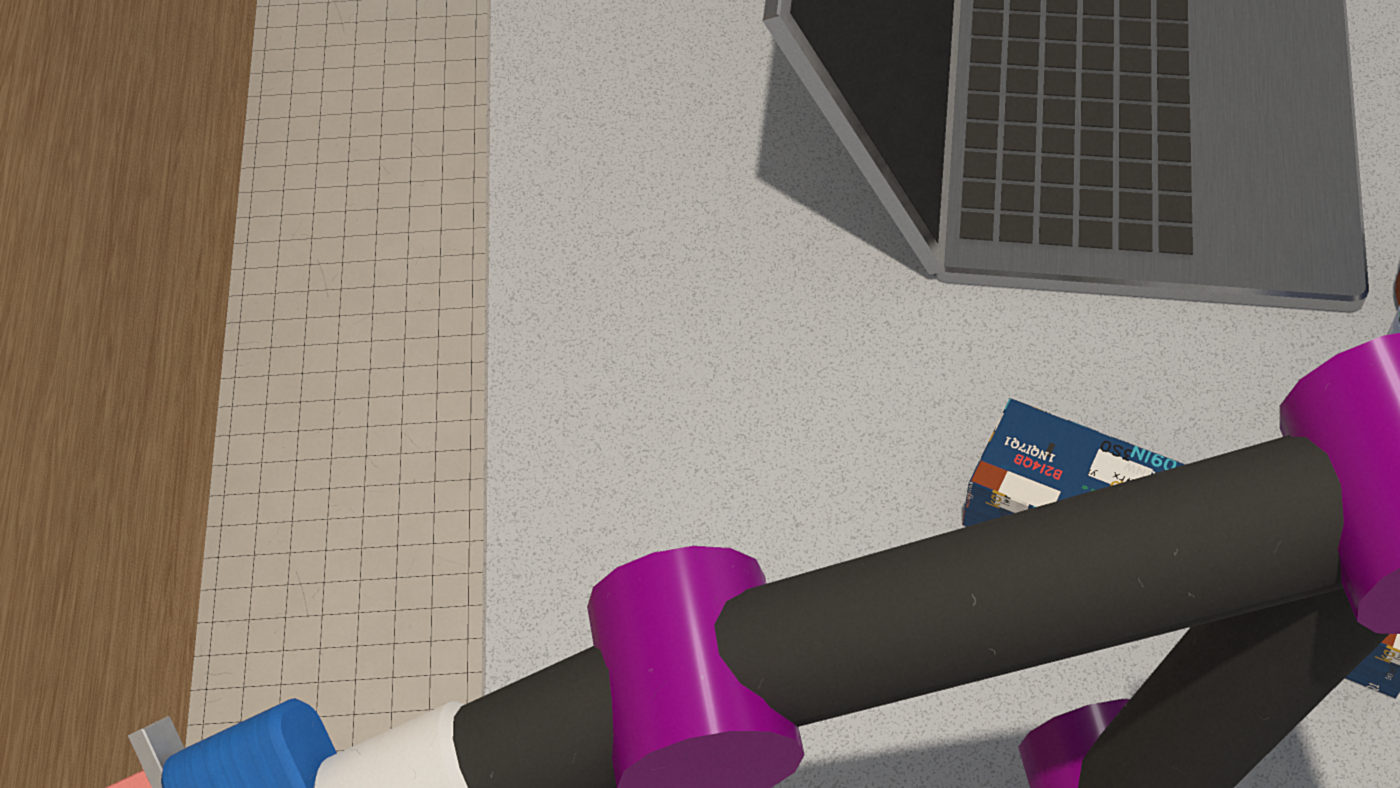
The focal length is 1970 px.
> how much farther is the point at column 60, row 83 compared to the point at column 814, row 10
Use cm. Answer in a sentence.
The point at column 60, row 83 is farther by 51.7 centimeters.
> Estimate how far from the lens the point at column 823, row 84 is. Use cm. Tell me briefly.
About 84.1 centimeters from the camera.
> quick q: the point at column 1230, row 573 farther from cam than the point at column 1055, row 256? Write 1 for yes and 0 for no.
0
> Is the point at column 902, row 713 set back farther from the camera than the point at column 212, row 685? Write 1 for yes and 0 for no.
0
